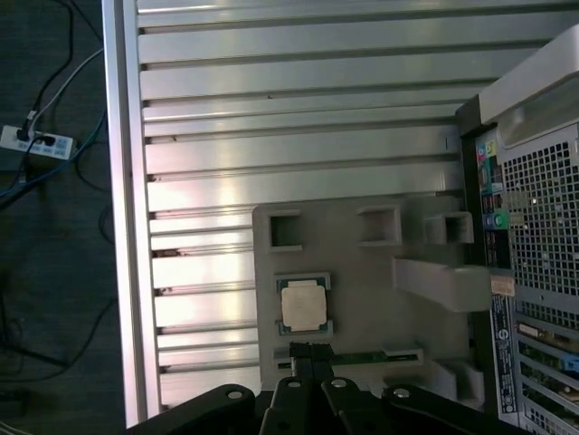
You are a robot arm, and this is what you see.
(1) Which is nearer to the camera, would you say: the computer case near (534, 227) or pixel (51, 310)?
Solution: the computer case near (534, 227)
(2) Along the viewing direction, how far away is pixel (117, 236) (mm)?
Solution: 368 mm
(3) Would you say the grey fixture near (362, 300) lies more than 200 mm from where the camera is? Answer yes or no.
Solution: yes
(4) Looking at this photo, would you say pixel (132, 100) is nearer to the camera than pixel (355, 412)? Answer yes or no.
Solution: no
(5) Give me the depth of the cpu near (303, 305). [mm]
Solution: 351 mm
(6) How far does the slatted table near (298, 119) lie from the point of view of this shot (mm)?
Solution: 380 mm
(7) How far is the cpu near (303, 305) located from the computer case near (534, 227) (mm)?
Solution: 211 mm
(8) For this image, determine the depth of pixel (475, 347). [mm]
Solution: 367 mm
